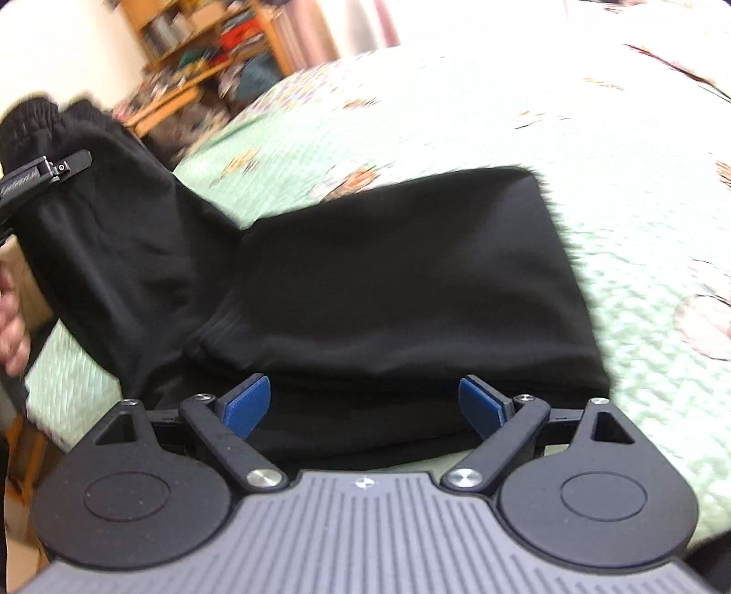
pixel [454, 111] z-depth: 20.8 inches
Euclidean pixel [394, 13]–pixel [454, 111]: 76.8 inches
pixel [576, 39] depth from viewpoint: 35.1 inches
